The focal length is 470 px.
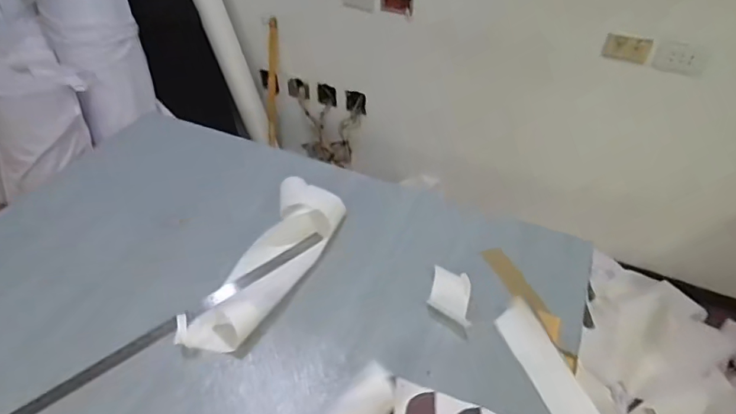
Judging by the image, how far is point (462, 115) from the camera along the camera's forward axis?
2.02m

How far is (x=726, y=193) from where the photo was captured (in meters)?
1.62

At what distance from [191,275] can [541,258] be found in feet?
2.42

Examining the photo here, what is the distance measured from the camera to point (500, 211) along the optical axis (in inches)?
83.31

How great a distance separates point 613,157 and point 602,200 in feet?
0.64

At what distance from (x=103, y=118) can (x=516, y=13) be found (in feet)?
5.09

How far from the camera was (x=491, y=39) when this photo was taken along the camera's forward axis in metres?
1.80

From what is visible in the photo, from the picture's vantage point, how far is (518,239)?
0.99m

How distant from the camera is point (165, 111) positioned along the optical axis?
187.9 cm

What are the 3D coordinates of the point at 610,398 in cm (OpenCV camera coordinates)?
(74.5, 59.0, 145.7)

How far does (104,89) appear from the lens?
1.72m

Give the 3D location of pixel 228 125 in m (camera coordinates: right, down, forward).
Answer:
(-0.613, -0.356, 2.076)

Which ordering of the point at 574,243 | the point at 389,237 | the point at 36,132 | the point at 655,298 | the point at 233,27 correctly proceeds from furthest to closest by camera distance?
the point at 233,27, the point at 655,298, the point at 36,132, the point at 389,237, the point at 574,243

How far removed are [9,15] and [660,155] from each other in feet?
7.88

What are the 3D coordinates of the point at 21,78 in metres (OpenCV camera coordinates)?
(-1.052, -0.391, 1.440)

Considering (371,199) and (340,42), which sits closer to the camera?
(371,199)

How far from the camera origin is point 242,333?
2.659ft

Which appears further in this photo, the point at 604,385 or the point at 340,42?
the point at 340,42

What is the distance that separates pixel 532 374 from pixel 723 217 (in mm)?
1320

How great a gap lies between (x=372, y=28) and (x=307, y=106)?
42.4cm

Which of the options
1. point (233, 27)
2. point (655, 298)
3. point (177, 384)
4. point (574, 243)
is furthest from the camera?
point (233, 27)

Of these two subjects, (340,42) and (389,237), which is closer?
(389,237)

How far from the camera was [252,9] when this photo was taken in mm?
1862
